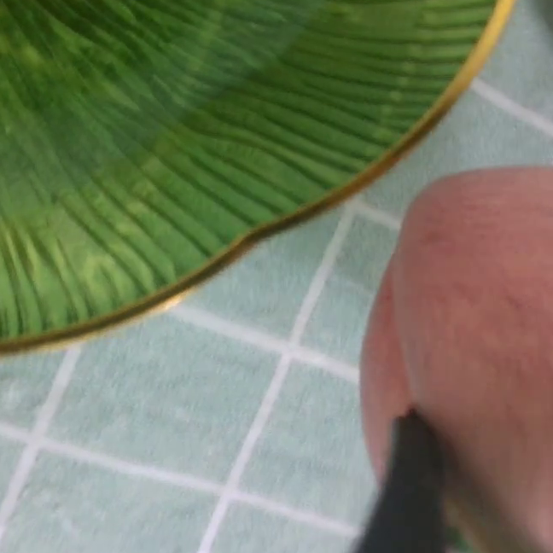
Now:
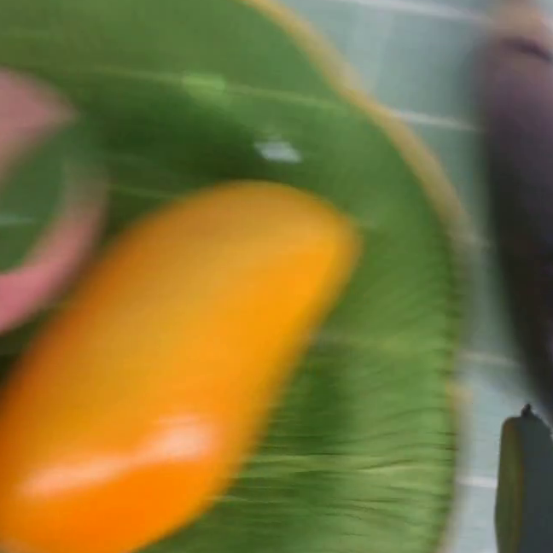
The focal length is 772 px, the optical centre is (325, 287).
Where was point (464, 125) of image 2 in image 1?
out of view
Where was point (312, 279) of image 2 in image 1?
out of view
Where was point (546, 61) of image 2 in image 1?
out of view
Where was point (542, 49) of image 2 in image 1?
out of view
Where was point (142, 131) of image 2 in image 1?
out of view
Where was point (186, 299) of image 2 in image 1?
out of view
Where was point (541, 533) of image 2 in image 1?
on the gripper
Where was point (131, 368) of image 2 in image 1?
out of view
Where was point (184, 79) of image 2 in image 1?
out of view
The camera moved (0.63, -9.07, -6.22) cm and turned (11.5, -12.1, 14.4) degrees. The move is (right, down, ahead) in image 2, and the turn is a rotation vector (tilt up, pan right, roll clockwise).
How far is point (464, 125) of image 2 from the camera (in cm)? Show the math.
Match in image 1: out of view, so can't triangulate
Estimated depth ≈ 27.1 cm
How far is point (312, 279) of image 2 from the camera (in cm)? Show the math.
Match in image 1: out of view, so can't triangulate
Estimated depth ≈ 21.6 cm
